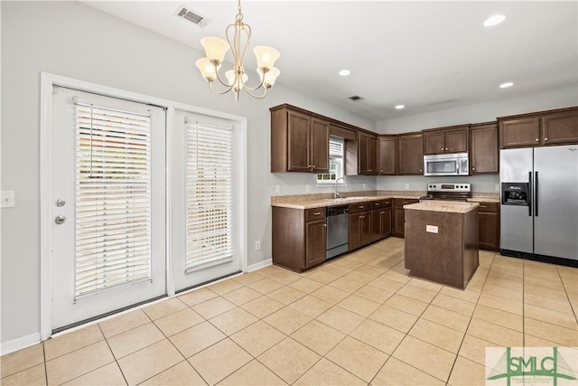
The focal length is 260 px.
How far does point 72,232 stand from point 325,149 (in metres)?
3.49

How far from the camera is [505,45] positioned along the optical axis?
9.91ft

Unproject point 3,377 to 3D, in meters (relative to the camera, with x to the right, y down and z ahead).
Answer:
(-1.86, 1.20, 1.71)

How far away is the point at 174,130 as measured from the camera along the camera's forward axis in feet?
9.53

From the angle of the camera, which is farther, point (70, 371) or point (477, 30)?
point (477, 30)

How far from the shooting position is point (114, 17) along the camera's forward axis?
2.48m

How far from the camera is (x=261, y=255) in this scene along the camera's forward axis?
12.7 feet

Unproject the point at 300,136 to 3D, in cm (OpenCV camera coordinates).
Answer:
(17, -85, 396)

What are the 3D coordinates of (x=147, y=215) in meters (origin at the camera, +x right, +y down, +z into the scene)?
(-1.48, 0.24, 2.74)

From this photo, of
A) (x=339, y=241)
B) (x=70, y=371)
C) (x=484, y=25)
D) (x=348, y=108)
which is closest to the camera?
(x=70, y=371)

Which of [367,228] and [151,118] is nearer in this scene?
[151,118]

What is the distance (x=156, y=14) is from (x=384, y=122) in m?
5.60

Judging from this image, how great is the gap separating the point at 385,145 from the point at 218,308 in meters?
5.23

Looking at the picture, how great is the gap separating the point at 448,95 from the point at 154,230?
5202mm

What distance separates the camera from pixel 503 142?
14.4ft

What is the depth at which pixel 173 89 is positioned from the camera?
9.48 feet

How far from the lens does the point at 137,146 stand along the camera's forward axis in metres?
2.65

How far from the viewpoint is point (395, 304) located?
270cm

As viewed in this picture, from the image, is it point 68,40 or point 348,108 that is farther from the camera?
point 348,108

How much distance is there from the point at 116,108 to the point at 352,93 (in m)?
3.64

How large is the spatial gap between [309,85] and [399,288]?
3229 mm

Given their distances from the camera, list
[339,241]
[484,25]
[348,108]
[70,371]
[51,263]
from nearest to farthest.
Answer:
1. [70,371]
2. [51,263]
3. [484,25]
4. [339,241]
5. [348,108]

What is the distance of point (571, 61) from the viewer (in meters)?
3.44
